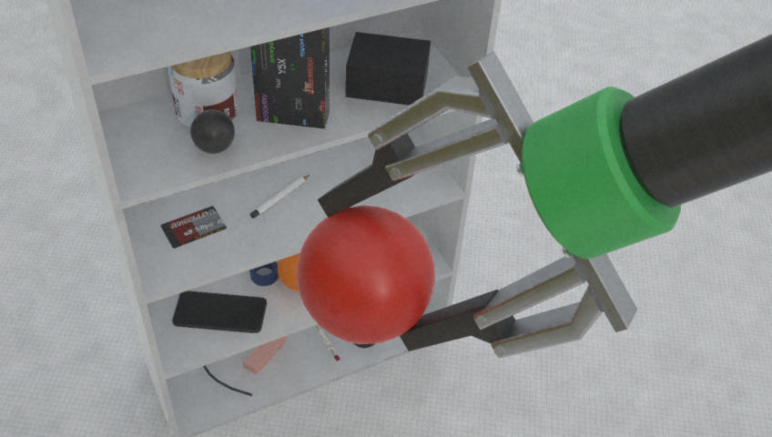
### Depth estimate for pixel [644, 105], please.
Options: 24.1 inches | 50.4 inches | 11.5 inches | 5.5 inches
11.5 inches

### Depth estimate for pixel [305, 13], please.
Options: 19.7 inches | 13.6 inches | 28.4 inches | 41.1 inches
41.1 inches

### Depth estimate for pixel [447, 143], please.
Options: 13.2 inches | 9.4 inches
13.2 inches

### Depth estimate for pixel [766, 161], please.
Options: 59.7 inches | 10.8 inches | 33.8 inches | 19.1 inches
10.8 inches

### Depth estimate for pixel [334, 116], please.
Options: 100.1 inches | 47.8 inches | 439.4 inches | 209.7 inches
47.8 inches

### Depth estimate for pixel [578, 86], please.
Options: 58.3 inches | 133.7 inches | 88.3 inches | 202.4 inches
88.3 inches

